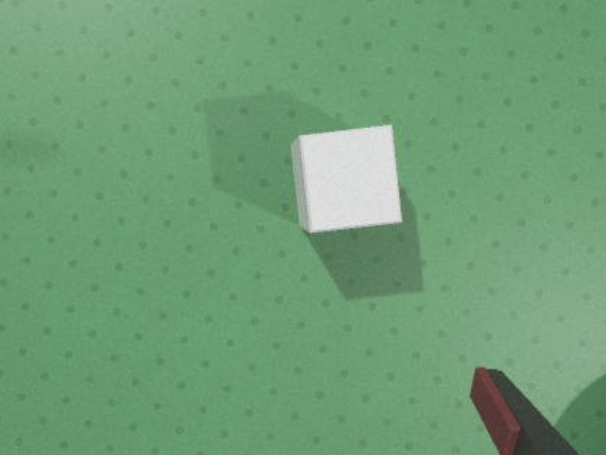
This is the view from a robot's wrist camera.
What is the forward (approach-axis) distance from the jaw tips to the block at (346,180)?
Answer:
10.1 centimeters or so.
Left or right of the claw is the block at (346,180)?
Answer:
It's right for the block at (346,180).
With depth held fixed, what translation aligns the gripper with the surface at (287,404)?
Answer:
Translate 2.2 centimeters to the right and 10.0 centimeters down.
remaining fingertip advance to the surface at (287,404)?
Answer:
10.9 centimeters more.
How much should the hand move up or down, in its own frame, to line up with the block at (346,180)?
Answer:
0.3 centimeters up.
